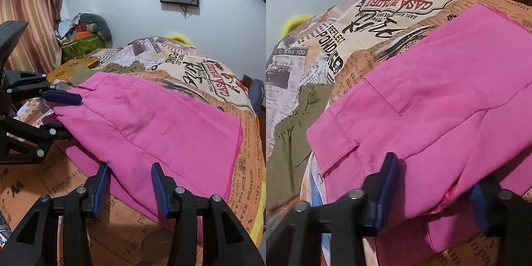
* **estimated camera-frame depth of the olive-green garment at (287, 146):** 0.392 metres
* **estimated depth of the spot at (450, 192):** 0.103 metres
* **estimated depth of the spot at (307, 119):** 0.410 metres
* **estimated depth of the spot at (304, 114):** 0.423 metres
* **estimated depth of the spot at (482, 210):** 0.073 metres
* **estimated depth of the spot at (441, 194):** 0.103 metres
